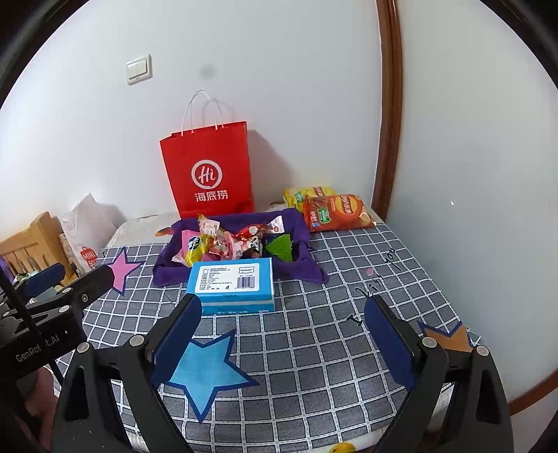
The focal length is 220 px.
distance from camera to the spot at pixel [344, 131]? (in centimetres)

The spot at pixel [344, 131] appears at a camera distance of 62.9 centimetres.

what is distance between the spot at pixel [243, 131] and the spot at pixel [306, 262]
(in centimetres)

The real-world distance between the spot at pixel [243, 131] and the spot at pixel [306, 262] is approximately 34.7 centimetres.

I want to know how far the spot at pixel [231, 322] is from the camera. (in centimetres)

Along the camera's viewing axis, the spot at pixel [231, 322] is 35.1 centimetres out.

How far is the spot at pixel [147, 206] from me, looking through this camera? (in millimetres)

The distance between the lens and the spot at pixel [147, 206] is 657 millimetres.

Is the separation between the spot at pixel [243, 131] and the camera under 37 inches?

yes

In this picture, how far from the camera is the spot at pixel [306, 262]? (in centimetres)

The spot at pixel [306, 262] appears at a camera distance of 42.8 centimetres.

